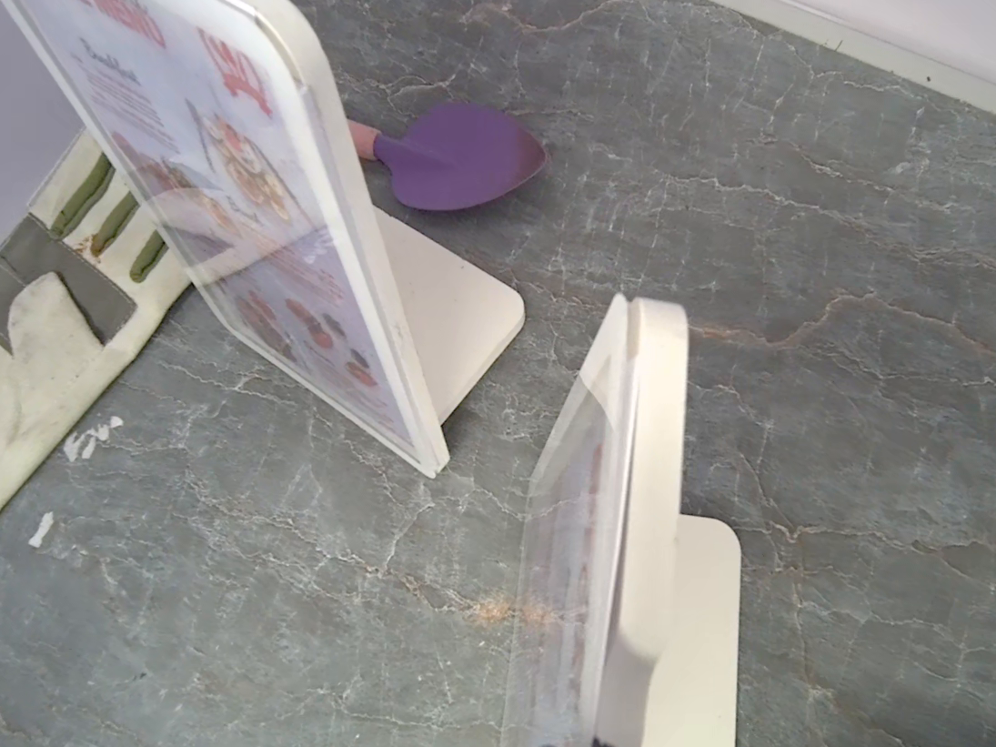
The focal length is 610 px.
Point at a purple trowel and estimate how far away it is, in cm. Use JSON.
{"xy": [464, 156], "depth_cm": 36.8}
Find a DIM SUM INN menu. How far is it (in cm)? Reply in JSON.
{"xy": [173, 74], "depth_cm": 17.9}
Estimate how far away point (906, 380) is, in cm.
31.2
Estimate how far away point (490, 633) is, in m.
0.305
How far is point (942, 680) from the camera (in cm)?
27.6
